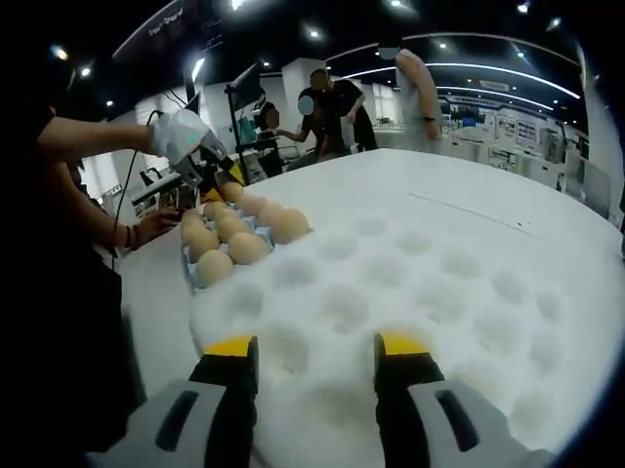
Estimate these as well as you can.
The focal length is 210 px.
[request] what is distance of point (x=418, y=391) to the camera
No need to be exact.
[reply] I'd say 5 cm.
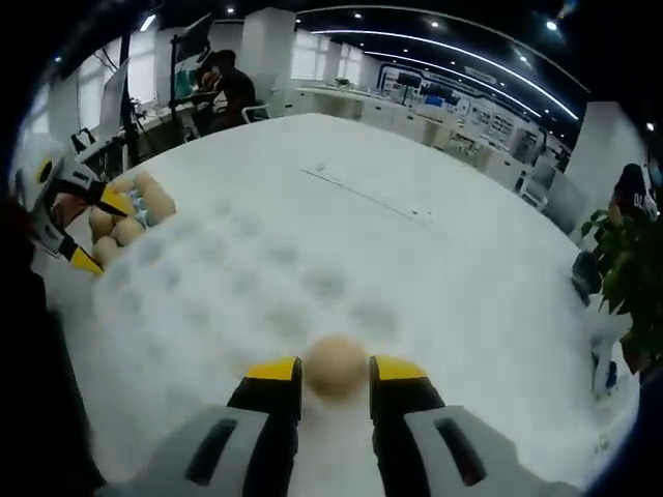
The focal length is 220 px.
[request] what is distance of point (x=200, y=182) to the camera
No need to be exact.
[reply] I'd say 34 cm.
